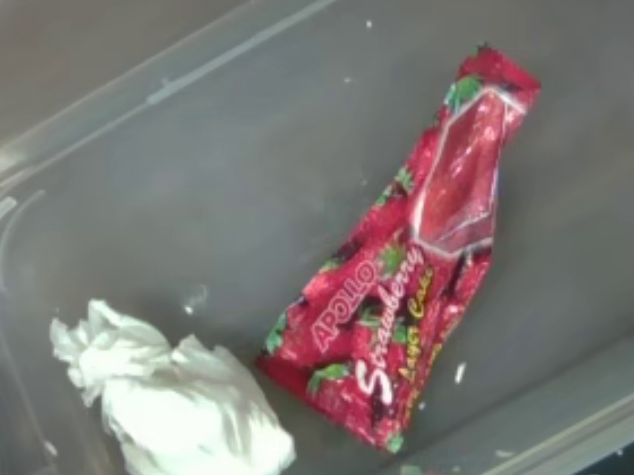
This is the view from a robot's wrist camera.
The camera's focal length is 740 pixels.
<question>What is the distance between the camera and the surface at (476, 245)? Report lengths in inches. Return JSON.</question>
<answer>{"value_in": 9.7}</answer>
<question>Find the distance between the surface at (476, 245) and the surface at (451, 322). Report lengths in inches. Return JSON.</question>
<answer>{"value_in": 1.1}</answer>
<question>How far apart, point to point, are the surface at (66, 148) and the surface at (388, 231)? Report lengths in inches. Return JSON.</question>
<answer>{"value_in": 5.2}</answer>
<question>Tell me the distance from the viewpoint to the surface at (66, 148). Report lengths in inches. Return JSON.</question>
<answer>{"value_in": 11.3}</answer>
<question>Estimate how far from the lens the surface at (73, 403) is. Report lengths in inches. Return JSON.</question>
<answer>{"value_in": 10.5}</answer>
